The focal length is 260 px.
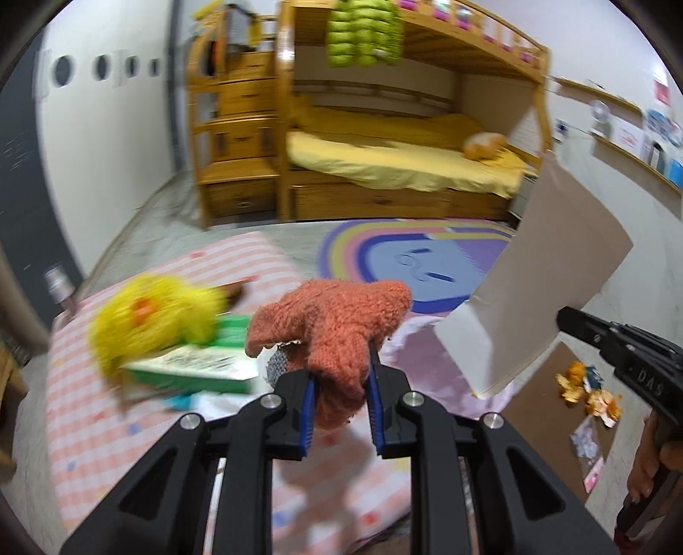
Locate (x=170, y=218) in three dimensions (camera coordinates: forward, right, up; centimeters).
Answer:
(141.6, -111.6, 46.0)

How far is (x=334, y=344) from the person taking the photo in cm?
9.5

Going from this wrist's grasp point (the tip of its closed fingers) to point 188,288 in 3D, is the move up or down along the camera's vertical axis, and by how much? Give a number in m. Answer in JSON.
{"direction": "up", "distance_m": 0.035}

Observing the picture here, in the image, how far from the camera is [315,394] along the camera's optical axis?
0.292ft

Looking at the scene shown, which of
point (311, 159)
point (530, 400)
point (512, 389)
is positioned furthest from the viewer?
point (311, 159)

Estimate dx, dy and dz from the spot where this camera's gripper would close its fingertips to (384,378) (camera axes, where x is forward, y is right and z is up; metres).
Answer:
(-0.043, 0.016, 0.003)

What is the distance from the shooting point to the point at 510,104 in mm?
1582

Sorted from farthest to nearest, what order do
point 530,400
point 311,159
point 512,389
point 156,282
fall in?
point 311,159 > point 512,389 > point 530,400 > point 156,282

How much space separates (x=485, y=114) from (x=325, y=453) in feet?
9.742

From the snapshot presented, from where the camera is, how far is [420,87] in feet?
6.916

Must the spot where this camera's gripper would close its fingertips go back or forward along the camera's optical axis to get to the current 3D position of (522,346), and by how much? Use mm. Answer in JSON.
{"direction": "forward", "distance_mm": 31}

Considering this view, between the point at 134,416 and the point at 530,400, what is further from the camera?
the point at 530,400

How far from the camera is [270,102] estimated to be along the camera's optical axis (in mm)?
1473

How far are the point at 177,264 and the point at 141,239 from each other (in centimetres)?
127.3

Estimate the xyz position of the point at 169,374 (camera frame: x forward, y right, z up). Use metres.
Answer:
(0.204, -0.164, -0.082)

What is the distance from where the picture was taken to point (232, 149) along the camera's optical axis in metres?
1.324

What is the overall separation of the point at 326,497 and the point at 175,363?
0.603ft

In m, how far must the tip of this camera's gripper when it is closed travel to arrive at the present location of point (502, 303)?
0.144

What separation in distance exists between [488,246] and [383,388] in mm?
1560

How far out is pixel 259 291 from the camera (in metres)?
0.350

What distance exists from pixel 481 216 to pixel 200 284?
1.790m

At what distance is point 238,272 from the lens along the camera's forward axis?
378 millimetres

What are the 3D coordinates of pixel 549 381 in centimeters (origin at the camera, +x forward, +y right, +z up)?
(38.9, 42.9, -19.2)

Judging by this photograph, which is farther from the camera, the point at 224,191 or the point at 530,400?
the point at 224,191

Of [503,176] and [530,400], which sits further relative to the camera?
[503,176]

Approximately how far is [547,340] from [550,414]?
1.199 ft

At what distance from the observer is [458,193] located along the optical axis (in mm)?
1436
